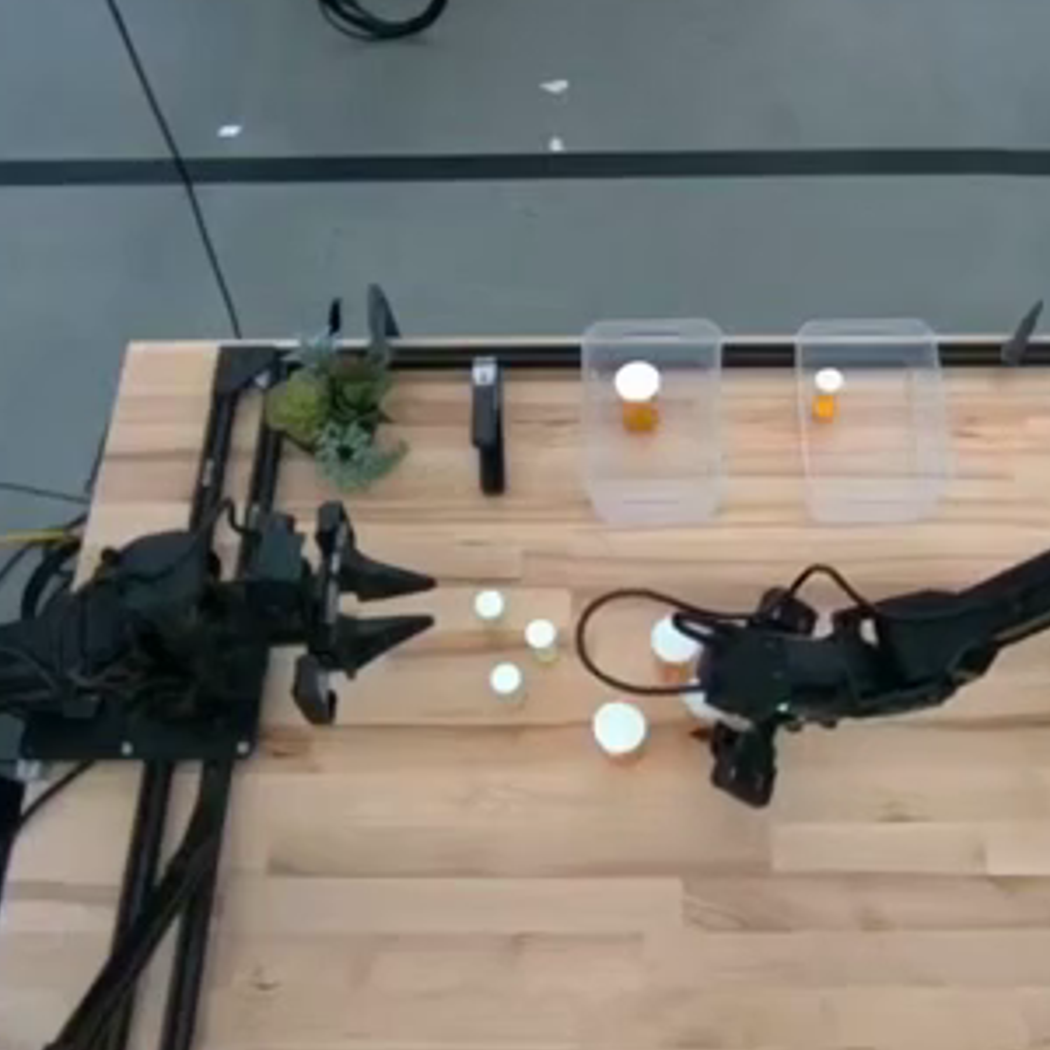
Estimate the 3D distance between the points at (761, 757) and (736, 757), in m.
0.025
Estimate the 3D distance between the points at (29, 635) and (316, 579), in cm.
21.9
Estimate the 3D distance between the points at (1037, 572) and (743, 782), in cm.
29.4
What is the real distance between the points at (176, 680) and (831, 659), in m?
0.528
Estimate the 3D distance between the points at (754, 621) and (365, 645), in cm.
32.6
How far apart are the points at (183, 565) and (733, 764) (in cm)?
43.8
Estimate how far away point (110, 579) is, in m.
0.793
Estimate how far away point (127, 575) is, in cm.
79.4
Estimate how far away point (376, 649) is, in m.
0.882
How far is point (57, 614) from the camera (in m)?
0.863
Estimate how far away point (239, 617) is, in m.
0.852
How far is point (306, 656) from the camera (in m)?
0.828
